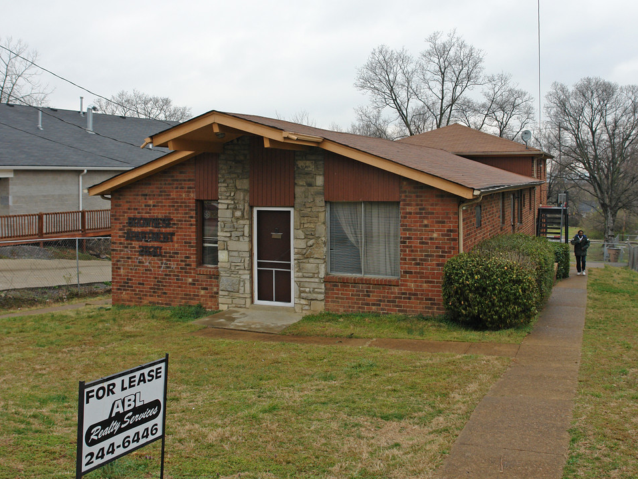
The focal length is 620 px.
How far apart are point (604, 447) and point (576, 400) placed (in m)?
1.32

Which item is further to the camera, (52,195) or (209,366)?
(52,195)

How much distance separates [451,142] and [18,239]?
1759cm

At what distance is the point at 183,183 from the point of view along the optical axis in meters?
12.7

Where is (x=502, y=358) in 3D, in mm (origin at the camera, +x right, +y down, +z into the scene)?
(2461, 1604, 8246)

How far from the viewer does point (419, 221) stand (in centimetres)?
1080

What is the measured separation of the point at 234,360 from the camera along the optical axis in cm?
859

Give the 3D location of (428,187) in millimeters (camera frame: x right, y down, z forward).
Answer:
(1916, -909, 10714)

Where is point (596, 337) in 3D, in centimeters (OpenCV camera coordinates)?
(432, 153, 952)

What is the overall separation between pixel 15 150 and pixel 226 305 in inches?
653

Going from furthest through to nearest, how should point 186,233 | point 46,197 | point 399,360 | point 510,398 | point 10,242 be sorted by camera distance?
point 46,197, point 10,242, point 186,233, point 399,360, point 510,398

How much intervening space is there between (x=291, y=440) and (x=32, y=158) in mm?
22477

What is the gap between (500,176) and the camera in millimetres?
16819

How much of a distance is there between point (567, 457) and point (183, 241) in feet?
30.5

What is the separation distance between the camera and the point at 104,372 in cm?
809

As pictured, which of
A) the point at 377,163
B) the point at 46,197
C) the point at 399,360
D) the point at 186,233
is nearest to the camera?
the point at 399,360

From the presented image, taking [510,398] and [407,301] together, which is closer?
[510,398]

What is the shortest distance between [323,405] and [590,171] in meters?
57.9

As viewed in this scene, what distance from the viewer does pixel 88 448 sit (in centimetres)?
375

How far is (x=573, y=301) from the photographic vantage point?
44.4 feet

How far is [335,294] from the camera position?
11.6m

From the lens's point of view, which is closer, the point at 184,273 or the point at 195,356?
the point at 195,356

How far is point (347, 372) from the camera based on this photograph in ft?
25.4
